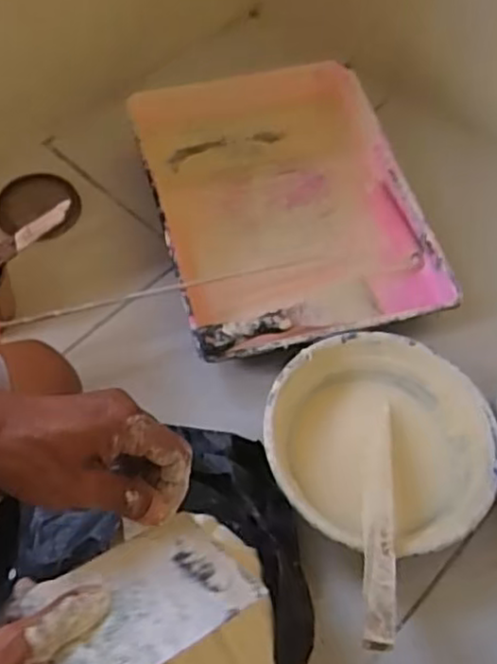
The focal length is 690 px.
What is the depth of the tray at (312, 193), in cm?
79.1
